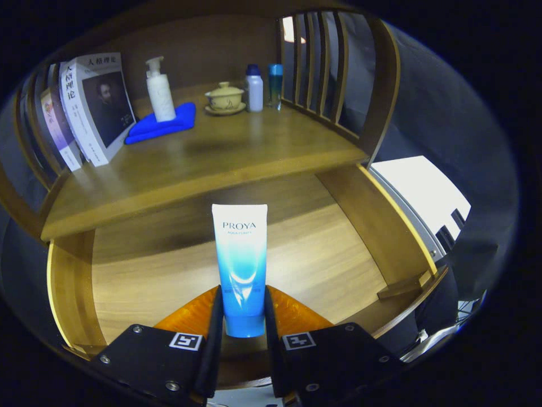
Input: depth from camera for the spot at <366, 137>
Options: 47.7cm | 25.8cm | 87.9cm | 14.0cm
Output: 25.8cm
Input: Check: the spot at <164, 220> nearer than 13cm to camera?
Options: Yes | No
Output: No
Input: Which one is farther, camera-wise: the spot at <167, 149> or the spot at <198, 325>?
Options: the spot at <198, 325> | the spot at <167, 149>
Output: the spot at <167, 149>
